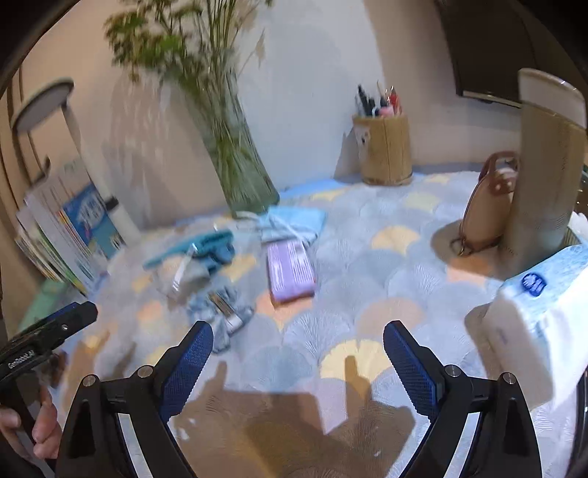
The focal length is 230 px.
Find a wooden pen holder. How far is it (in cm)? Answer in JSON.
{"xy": [382, 138], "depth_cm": 28.0}
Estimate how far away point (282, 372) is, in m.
0.163
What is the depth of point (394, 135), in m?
0.272
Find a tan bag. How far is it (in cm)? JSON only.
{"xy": [482, 226], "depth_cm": 17.4}
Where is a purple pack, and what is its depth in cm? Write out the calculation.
Position in the image: (293, 281)
Edge pixels: (268, 274), (311, 267)
Size in pixels = √((311 - 268)² + (274 - 267)²) = 44 px
Physical size ≈ 4.2 cm
Depth = focal length · physical size / size in pixels = 230 · 4.2 / 44 = 22.0 cm
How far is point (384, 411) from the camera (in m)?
0.120
